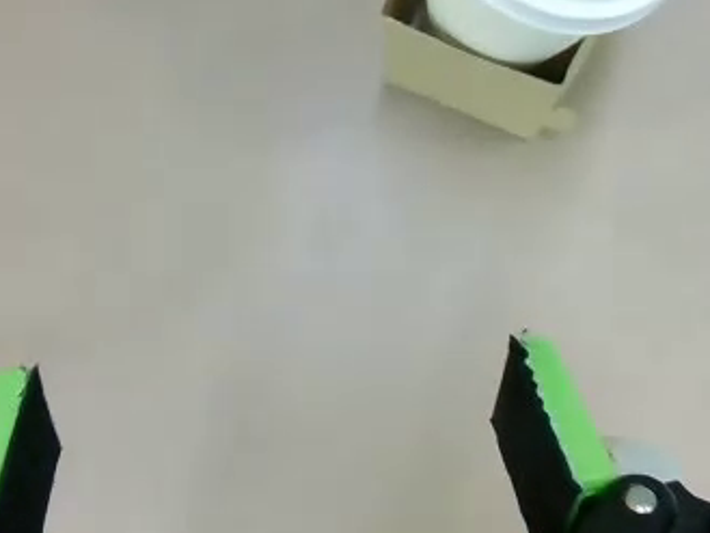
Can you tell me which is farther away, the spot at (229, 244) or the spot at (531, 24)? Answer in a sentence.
In terms of distance to the camera, between the spot at (229, 244) and the spot at (531, 24) the larger belongs to the spot at (229, 244).
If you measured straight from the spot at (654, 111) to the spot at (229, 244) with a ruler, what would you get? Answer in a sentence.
The estimated distance from the spot at (229, 244) to the spot at (654, 111) is 23.5 cm.
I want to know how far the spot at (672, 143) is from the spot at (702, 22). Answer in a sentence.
The 3D distance between the spot at (672, 143) and the spot at (702, 22) comes to 7.3 cm.
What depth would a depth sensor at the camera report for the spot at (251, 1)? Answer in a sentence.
The spot at (251, 1) sits 40.7 cm from the camera.
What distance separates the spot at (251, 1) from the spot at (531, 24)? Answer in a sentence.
The straight-line distance between the spot at (251, 1) and the spot at (531, 24) is 21.5 cm.
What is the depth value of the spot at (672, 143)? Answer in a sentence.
From the lens, the spot at (672, 143) is about 38.9 cm away.
